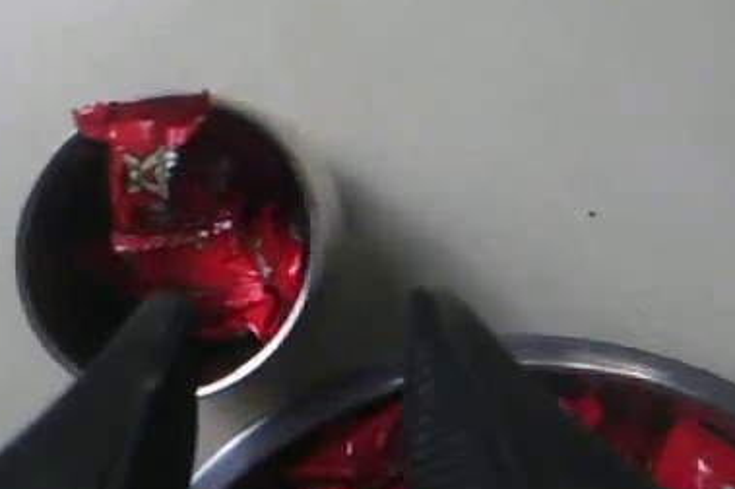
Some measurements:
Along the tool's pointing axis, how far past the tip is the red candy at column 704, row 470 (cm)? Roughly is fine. around 9 cm
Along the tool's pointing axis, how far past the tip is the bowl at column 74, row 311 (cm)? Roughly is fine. around 8 cm
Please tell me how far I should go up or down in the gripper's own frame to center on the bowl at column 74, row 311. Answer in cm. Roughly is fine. 5 cm down
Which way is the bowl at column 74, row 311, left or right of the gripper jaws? left
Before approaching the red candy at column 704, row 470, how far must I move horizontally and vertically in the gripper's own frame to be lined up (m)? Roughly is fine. 0.10 m to the right, 0.10 m down
